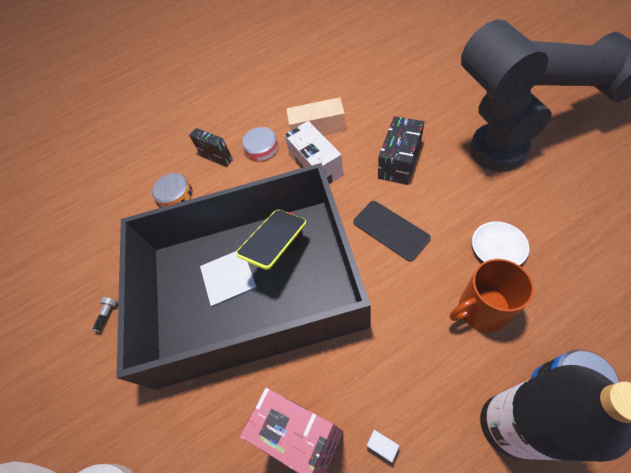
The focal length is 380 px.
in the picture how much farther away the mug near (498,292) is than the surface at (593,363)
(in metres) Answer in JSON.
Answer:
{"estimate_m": 0.170}
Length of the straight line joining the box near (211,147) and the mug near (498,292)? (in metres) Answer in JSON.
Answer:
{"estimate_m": 0.670}
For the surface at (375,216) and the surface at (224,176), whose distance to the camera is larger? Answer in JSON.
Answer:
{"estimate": "surface at (224,176)"}
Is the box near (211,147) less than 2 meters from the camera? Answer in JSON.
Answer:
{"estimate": true}
